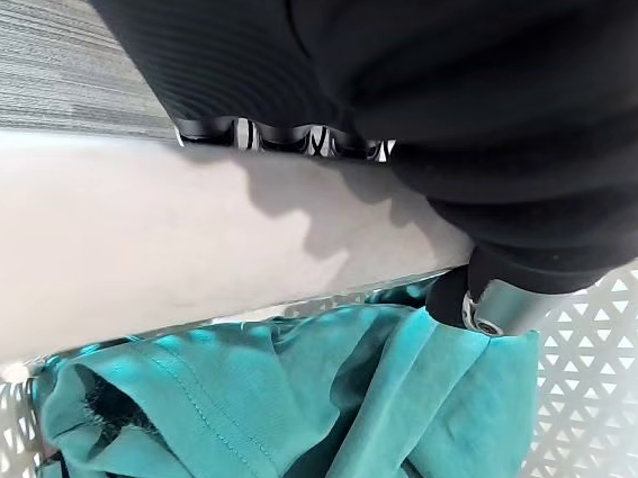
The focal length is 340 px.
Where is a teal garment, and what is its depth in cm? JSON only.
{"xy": [369, 413], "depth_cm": 13.1}
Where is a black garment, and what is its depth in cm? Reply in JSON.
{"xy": [549, 109], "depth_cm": 4.0}
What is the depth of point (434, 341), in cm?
15.2
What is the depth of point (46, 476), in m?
0.138
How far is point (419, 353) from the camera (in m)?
0.145
